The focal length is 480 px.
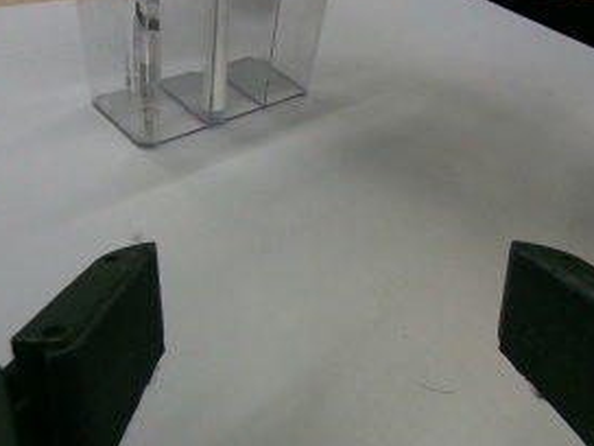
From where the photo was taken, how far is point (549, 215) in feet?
0.874

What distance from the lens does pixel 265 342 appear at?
0.578ft

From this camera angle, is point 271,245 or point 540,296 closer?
point 540,296

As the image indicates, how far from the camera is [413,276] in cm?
21.4

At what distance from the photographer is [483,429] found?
6.49 inches

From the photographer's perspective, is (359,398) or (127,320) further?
(359,398)

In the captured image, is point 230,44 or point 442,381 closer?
point 442,381

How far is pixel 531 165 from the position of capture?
0.304 meters

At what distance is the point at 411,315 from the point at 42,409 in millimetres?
158

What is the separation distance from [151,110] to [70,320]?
7.38 inches

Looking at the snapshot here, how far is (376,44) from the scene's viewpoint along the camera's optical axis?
40.6cm

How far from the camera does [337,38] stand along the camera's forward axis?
402mm

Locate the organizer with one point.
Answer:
(193,49)

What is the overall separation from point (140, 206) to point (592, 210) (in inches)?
9.93

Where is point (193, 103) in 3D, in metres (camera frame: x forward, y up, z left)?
(0.252, 0.063, 0.055)

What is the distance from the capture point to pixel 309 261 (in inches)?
8.29

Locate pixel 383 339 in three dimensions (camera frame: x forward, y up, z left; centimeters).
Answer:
(18.6, -4.6, -3.4)

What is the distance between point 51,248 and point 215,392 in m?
0.092
